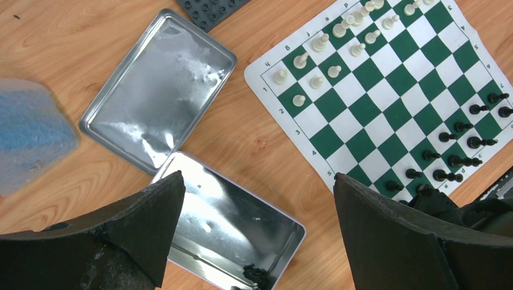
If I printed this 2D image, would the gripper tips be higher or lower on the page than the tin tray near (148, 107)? lower
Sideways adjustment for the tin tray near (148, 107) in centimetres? left 14.6
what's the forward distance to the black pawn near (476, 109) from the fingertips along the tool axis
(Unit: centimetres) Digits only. 21.5
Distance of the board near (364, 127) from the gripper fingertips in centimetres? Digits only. 27.8
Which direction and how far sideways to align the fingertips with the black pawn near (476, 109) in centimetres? right 33.0
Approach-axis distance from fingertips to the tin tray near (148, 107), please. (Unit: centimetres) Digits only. 17.4
